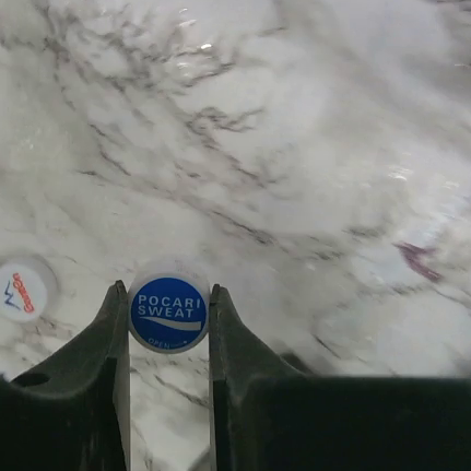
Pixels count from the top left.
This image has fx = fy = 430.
The round cap located at column 23, row 286 is roughly thirty-three millimetres across.
Going straight from the blue label located at column 168, row 309 to the round cap located at column 23, row 286 covers one hundred fourteen millimetres.
